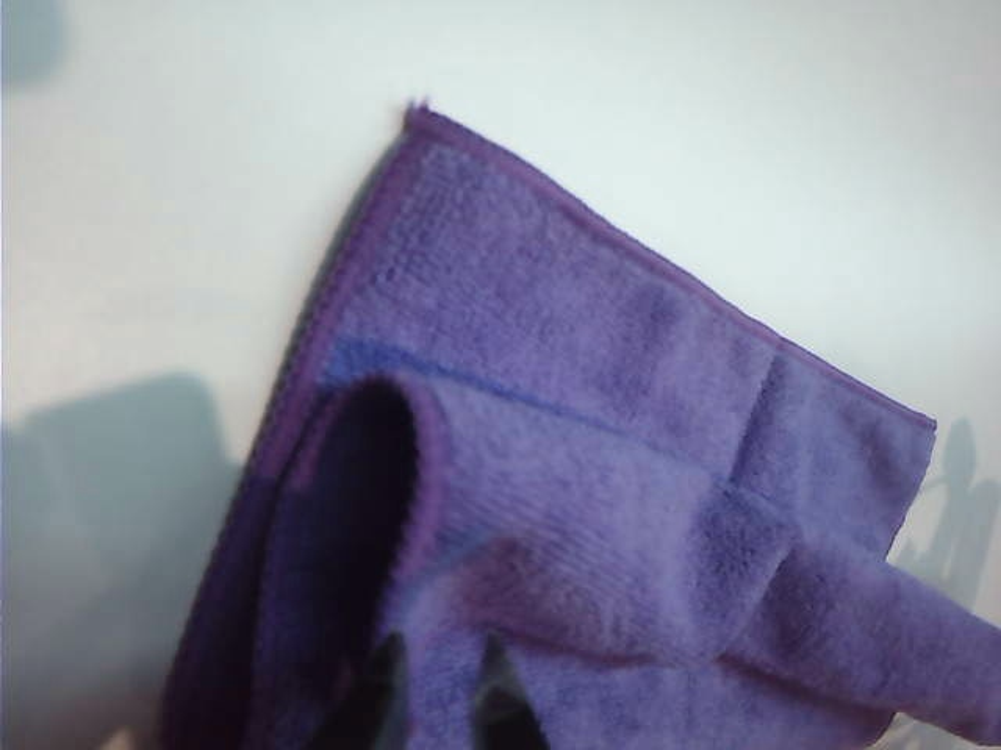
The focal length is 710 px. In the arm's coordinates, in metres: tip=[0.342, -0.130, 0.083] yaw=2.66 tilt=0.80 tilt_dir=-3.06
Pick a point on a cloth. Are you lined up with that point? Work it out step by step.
Cloth: at (595, 516)
Spot straight below the gripper: (285, 553)
Error right in the image ~ 0.064 m
Error up in the image ~ 0.000 m
Image right, in the arm's axes = (cos(yaw), sin(yaw)) = (cos(2.66), sin(2.66)) = (-0.886, 0.463)
Image up, in the arm's axes = (-sin(yaw), cos(yaw)) = (-0.463, -0.886)
Move = error right * image right + error up * image up = 0.064 * (-0.886, 0.463) + 0.000 * (-0.463, -0.886) = (-0.057, 0.030) m
Goal = tip + move = (0.342, -0.130) + (-0.057, 0.030) = (0.285, -0.100) m
Distance to move = sqrt((-0.057)**2 + 0.030**2) = 0.064 m
Lined up (within 0.02 m)? 0.064 >= 0.02, so no
